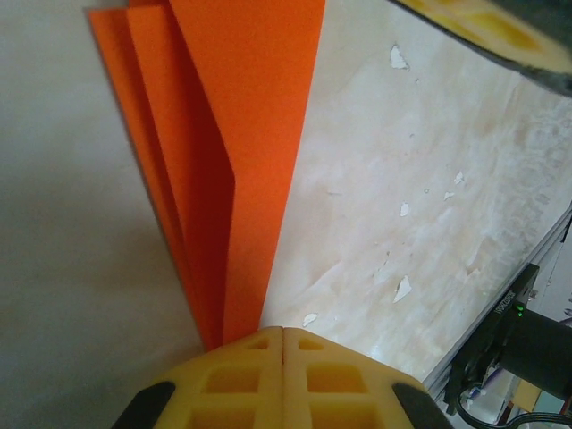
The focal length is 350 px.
Of the spot at 329,135 and the paper at pixel 250,134, which has the smaller depth? Tell me briefly.
=> The paper at pixel 250,134, I think.
Looking at this photo, what's the depth of the spot at 225,137? Tell me briefly.
=> Close to 2.6 inches.
Could you estimate how far the spot at 231,126 is from the camera? Answer in a sentence.
=> That's 2.5 inches.
Let me know the depth of the spot at 325,131. Tell me briefly.
=> Around 3.5 inches.
whats closer to the camera the spot at 402,55 or the spot at 116,278
Answer in a sentence.
=> It's the spot at 116,278.
